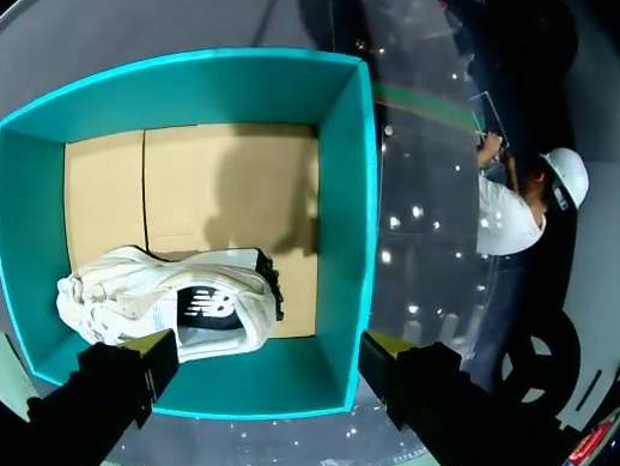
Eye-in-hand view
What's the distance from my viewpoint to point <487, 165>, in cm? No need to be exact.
Roughly 36 cm from the viewpoint.
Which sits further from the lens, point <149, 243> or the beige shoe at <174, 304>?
Point <149, 243>, by depth.
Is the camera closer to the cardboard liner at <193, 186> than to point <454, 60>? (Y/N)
Y
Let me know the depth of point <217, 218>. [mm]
Around 282 mm.
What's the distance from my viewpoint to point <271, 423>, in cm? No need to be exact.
About 34 cm.
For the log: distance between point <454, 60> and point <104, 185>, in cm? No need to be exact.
Looks like 59 cm.
